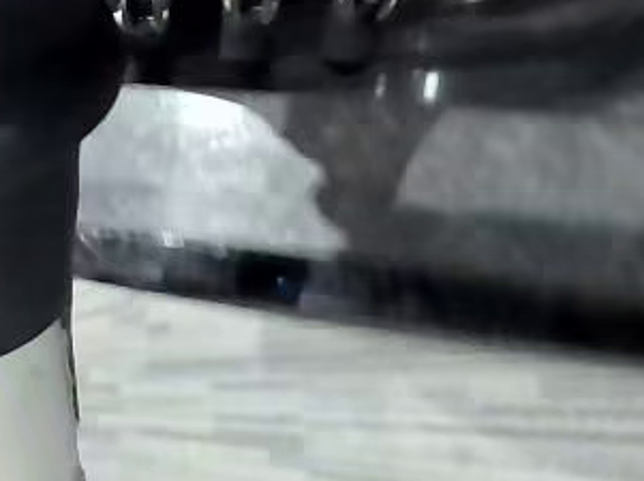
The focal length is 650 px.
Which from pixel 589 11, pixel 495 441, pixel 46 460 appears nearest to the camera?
pixel 46 460

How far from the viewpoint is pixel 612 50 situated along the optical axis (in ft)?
0.464

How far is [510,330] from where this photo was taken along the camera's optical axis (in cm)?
16.7

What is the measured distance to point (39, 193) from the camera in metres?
0.059

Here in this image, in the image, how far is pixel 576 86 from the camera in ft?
0.485

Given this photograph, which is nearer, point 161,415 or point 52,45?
point 52,45

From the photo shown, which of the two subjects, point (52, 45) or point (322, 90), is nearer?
point (52, 45)

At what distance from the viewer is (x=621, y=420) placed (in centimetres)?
66.8

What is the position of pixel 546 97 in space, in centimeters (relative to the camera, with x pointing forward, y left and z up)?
(15.0, -4.6, 3.0)

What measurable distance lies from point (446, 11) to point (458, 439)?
0.713 metres

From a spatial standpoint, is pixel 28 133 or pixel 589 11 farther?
pixel 589 11

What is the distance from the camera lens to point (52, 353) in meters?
0.070

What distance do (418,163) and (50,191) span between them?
0.384 feet

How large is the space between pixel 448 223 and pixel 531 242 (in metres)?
0.019

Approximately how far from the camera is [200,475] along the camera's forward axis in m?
1.101

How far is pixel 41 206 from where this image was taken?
6.0 cm

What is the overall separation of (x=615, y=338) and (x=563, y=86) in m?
0.055

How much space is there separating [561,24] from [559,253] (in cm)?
5.1

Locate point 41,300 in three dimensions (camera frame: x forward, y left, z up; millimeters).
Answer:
(65, 30, -6)

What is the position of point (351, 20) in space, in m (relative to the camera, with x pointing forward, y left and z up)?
(0.136, -0.005, 0.045)

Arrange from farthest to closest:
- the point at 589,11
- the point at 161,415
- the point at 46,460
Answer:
the point at 161,415, the point at 589,11, the point at 46,460

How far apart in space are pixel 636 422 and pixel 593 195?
0.576 meters

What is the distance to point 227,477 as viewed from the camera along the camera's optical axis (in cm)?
104.7
